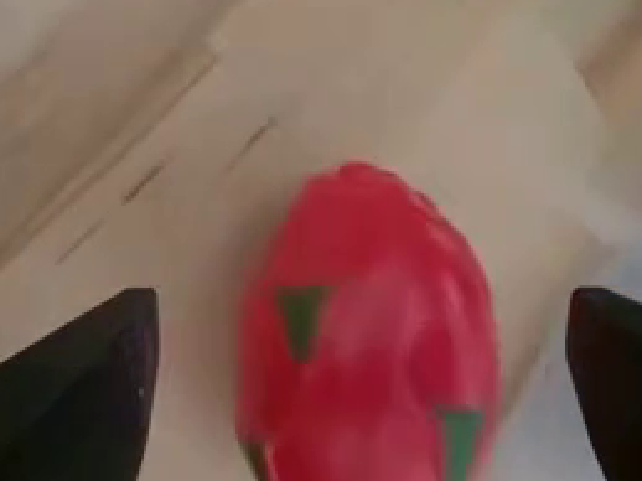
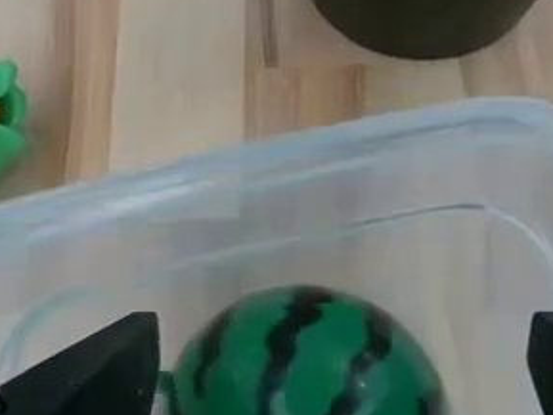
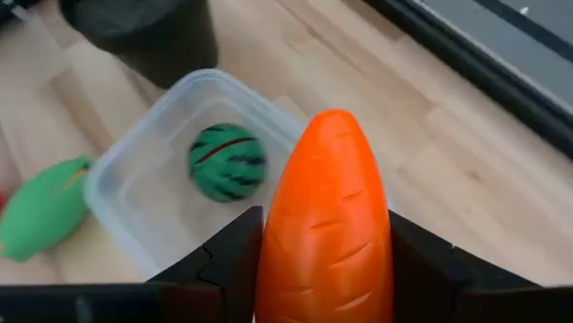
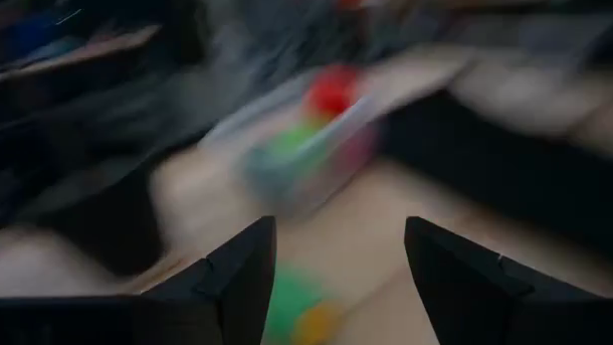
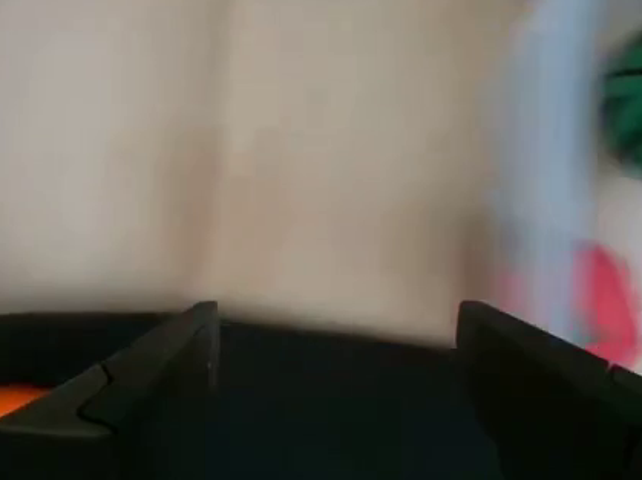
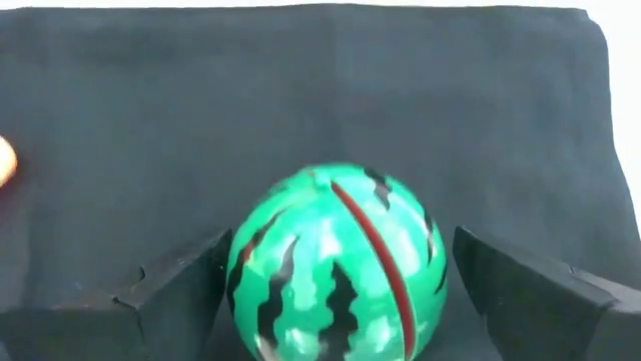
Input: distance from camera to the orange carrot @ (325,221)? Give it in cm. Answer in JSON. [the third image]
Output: {"result_cm": 7.8}
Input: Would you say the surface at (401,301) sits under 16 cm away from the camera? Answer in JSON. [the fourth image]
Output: {"result": false}
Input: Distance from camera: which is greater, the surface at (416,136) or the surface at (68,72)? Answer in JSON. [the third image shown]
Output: {"result": "surface at (68,72)"}
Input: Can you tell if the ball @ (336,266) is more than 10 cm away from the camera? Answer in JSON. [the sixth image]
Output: {"result": false}
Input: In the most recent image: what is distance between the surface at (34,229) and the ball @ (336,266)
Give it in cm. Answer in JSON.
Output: {"result_cm": 11.3}
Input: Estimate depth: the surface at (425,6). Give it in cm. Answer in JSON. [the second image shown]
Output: {"result_cm": 17.4}
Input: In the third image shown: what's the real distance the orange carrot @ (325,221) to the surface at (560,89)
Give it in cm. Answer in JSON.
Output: {"result_cm": 34.9}
